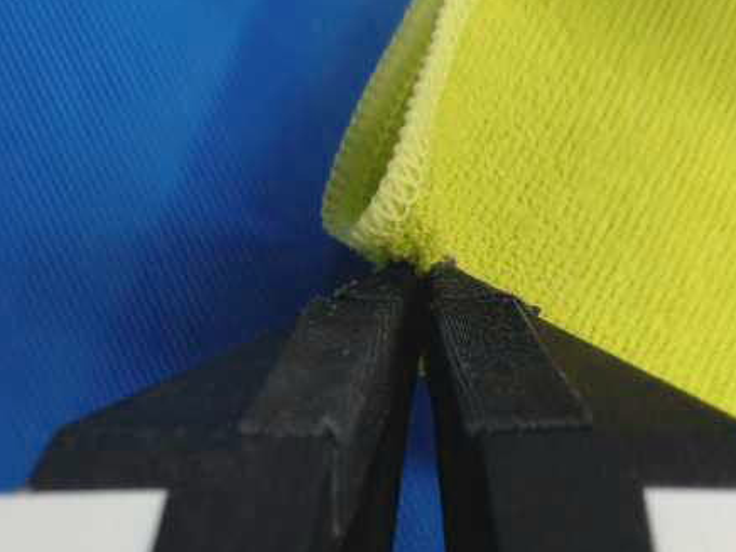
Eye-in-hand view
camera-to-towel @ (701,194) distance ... 16.9 cm
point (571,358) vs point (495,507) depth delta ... 3.5 cm
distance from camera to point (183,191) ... 16.6 cm
